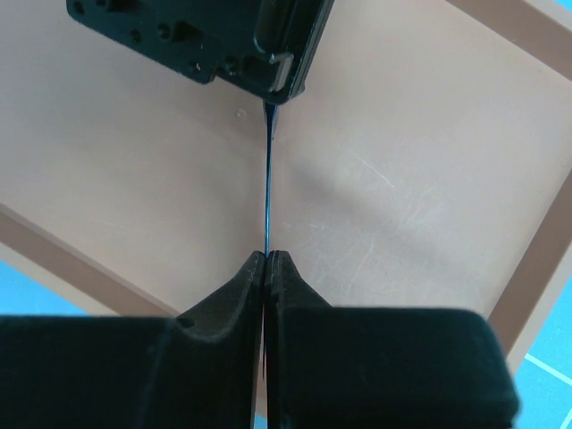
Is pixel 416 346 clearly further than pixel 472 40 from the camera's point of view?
No

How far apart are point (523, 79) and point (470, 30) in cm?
3.6

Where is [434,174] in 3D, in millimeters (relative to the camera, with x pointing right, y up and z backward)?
(74, 22, -176)

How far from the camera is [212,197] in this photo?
0.18m

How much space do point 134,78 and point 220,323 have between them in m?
0.15

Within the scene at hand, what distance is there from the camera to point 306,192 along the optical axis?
176 mm

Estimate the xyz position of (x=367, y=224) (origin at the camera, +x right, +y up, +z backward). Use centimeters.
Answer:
(4.1, -0.3, -17.6)

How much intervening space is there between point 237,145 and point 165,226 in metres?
0.05

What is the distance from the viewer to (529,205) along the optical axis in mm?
176

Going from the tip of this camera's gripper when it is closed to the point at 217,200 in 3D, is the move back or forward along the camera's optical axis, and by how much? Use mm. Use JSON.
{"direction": "forward", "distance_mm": 27}

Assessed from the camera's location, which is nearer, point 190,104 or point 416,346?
point 416,346

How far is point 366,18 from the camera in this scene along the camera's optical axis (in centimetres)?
17.6

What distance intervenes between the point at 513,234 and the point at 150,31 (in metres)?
0.18

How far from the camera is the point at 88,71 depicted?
17.7 centimetres

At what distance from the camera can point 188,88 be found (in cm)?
17.6

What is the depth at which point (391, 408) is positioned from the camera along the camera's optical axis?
29 mm

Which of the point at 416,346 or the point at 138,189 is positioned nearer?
the point at 416,346

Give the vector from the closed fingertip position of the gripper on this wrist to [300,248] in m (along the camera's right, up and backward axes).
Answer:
(0.015, 0.002, -0.027)

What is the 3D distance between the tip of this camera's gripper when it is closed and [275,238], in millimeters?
28

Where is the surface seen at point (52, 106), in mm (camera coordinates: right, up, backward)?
(-119, 56, -177)

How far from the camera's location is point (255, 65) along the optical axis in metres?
0.09

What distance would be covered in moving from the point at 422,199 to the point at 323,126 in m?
0.06

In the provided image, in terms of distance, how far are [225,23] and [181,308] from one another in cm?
13.7

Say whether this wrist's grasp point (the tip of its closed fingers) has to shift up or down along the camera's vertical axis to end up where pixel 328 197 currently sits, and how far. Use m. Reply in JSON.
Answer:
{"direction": "up", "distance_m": 0.027}

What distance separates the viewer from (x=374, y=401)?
2.9 cm
